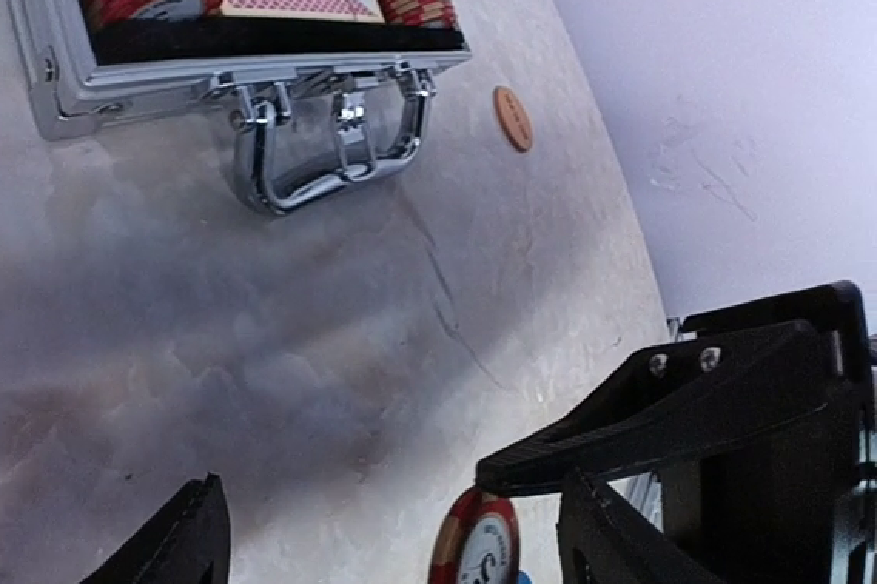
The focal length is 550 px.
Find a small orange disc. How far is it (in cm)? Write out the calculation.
Position in the image: (512, 116)
Endpoints: (497, 87), (529, 149)
Apparent size = sqrt((529 - 497)^2 + (149 - 87)^2) = 70 px
Real size: about 4.9 cm
Depth = focal length * real size / apparent size = 550 * 4.9 / 70 = 38.5 cm
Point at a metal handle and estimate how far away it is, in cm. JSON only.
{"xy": [265, 190], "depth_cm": 15.7}
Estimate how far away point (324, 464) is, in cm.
16.2
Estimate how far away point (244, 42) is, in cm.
14.4
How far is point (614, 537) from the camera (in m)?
0.068
